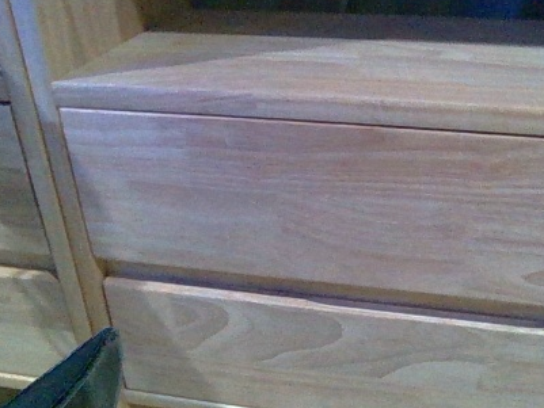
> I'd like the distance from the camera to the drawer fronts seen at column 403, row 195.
Approx. 36.6 centimetres
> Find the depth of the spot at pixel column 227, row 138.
Approx. 37.5 centimetres
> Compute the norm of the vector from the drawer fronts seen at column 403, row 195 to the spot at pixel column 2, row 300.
Approx. 39.4 centimetres
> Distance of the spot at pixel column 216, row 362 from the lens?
Approx. 49.8 centimetres
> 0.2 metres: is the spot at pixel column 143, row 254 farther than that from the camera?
Yep
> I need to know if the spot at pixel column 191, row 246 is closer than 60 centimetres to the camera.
Yep
